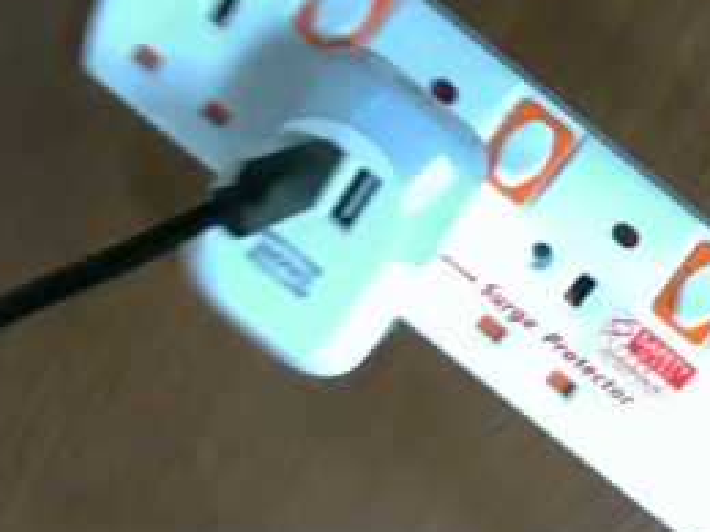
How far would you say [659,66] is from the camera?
218 millimetres

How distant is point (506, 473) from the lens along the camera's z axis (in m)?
0.257

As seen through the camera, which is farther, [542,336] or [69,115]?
[69,115]

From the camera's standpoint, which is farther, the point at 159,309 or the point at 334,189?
the point at 159,309

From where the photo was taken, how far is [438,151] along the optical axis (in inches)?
7.41

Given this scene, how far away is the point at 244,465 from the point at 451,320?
0.099 m

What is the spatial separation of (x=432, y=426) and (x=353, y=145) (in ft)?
0.350

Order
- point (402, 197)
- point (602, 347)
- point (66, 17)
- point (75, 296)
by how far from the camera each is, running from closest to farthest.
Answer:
1. point (402, 197)
2. point (602, 347)
3. point (66, 17)
4. point (75, 296)

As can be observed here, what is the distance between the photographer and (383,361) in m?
0.263

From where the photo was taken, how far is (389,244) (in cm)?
19.0

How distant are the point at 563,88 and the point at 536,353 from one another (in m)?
0.069

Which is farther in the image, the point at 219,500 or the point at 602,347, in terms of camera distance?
the point at 219,500

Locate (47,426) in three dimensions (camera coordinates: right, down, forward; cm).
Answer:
(-9.8, 5.3, 30.9)

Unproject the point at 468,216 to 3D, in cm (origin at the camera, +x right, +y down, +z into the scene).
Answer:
(2.8, -1.2, 21.4)

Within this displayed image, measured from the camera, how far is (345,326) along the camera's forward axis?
0.197 m

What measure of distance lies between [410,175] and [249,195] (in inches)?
1.41

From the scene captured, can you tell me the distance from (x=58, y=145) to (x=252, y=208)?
13.5 centimetres

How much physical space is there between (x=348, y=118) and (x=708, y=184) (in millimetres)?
98

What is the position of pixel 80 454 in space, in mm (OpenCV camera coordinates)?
(-88, 62, 307)

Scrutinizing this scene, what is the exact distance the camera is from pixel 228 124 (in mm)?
232

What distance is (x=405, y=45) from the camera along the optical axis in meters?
0.214

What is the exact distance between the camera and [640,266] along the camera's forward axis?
0.204 meters

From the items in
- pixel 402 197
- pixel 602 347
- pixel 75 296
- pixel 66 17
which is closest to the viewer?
pixel 402 197
